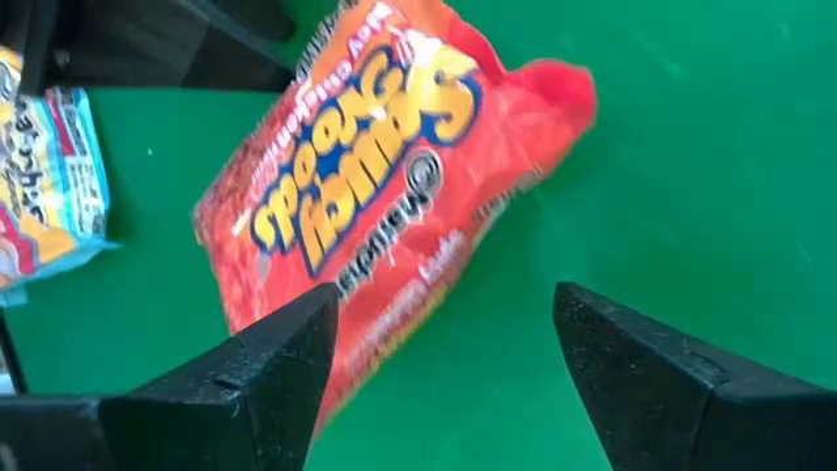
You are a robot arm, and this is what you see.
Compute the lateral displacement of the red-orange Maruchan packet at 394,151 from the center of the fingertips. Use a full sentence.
The arm's lateral step to align the jaws with the red-orange Maruchan packet at 394,151 is 17 mm left.
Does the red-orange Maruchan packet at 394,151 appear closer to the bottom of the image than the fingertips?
No.
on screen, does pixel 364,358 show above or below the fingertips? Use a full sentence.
Pixel 364,358 appears below the fingertips in the picture.
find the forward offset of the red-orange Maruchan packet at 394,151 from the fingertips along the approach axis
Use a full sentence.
In the gripper's forward direction, the gap from the tips to the red-orange Maruchan packet at 394,151 measures 27 mm.
